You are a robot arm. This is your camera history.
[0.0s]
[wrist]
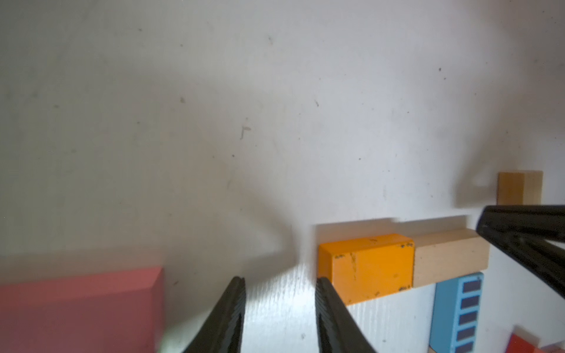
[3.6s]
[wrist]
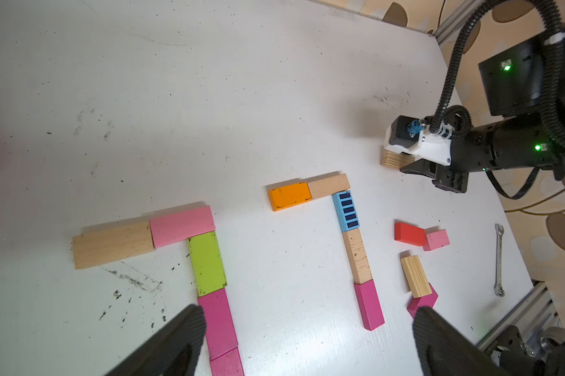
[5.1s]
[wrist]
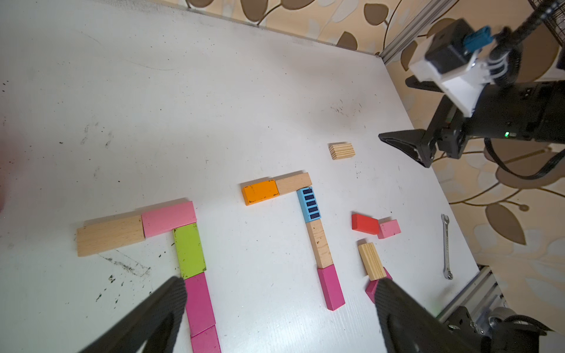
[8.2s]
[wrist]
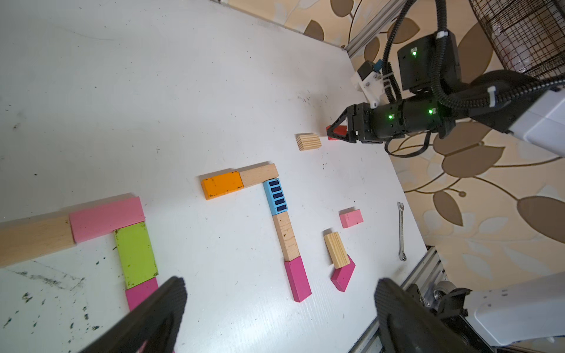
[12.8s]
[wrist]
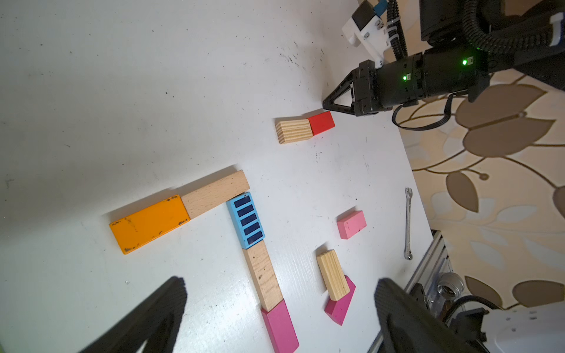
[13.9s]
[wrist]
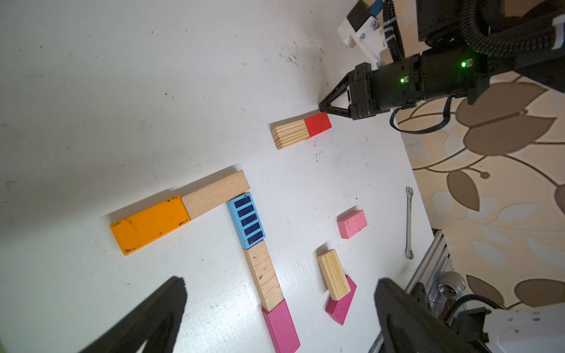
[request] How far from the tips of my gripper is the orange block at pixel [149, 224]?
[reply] Approx. 0.148m
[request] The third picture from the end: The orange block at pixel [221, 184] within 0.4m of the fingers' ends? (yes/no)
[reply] Yes
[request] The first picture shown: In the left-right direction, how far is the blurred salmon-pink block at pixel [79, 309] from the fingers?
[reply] Left by 0.069m
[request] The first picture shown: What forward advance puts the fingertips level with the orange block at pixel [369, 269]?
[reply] Approx. 0.012m
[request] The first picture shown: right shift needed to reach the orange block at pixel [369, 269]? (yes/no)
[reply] Yes
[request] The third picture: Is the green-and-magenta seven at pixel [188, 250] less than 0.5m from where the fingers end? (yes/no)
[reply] Yes
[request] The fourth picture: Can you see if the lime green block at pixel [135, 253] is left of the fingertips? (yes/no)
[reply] Yes
